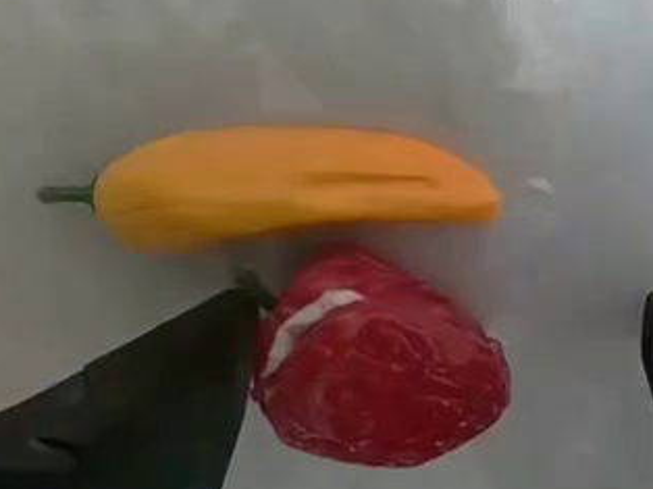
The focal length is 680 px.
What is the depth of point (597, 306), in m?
0.114
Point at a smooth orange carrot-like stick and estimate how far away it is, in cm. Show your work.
Pixel: (279, 184)
Edge pixels: (90, 199), (471, 165)
Apparent size = √((471 - 90)² + (199 - 165)²) = 383 px
Real size ≈ 5.3 cm
Distance = focal length · real size / apparent size = 680 · 5.3 / 383 = 9.4 cm
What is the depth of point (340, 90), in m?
0.100
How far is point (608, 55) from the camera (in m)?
0.099
